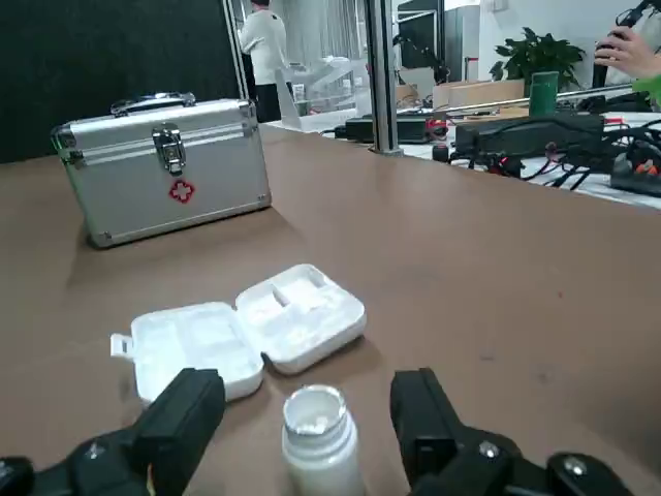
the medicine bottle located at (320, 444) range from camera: 158 mm
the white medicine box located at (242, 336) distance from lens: 289 mm
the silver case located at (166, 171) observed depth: 525 mm
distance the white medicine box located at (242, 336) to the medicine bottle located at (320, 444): 145 mm
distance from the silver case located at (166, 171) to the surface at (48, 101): 1372 mm
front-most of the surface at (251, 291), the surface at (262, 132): the surface at (251, 291)
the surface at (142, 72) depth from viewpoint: 1606 mm
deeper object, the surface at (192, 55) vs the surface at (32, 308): the surface at (192, 55)
